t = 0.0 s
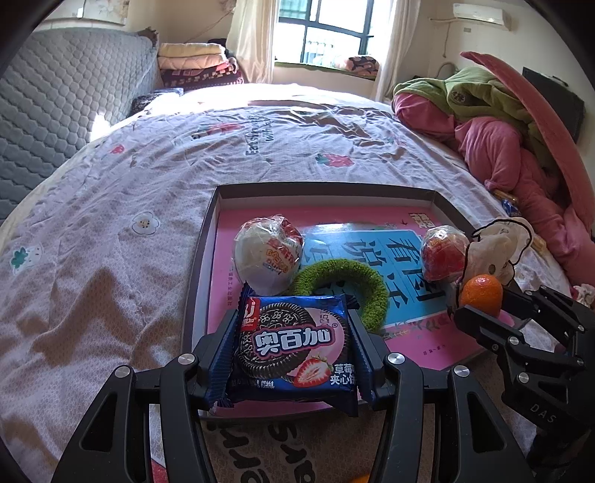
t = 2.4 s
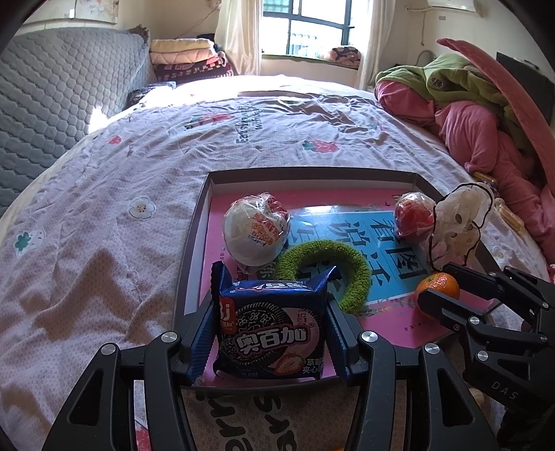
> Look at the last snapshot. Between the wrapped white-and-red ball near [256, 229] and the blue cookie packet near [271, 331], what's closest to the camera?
the blue cookie packet
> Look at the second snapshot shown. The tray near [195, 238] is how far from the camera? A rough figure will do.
approximately 18cm
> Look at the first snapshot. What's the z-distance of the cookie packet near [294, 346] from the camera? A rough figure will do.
approximately 9cm
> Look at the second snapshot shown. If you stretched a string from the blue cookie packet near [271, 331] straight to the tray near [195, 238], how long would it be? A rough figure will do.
approximately 12cm
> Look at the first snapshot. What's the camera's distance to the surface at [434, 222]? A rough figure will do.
approximately 27cm
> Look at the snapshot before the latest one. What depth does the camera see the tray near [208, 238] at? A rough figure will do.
approximately 20cm
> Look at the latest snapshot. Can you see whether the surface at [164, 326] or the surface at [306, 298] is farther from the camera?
the surface at [164, 326]
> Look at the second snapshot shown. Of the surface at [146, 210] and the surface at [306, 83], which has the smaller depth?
the surface at [146, 210]
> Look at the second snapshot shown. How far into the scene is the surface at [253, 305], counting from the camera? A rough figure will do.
approximately 10cm
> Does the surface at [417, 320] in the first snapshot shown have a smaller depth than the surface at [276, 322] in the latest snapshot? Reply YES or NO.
NO
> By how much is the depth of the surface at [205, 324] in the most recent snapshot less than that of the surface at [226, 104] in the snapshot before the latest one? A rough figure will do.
54cm
